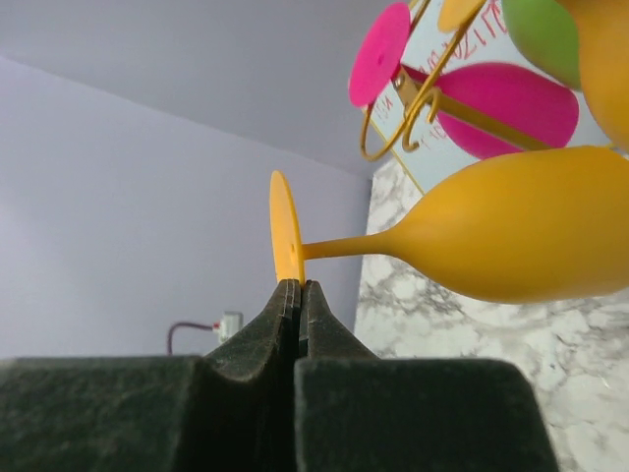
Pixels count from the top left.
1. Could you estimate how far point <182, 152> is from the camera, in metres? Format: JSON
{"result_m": 0.932}
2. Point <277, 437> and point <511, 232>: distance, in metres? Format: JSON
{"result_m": 0.128}
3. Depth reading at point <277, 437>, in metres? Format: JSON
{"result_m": 0.064}
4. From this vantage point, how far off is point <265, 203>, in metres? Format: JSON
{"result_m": 0.983}
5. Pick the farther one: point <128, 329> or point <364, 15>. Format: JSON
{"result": "point <128, 329>"}
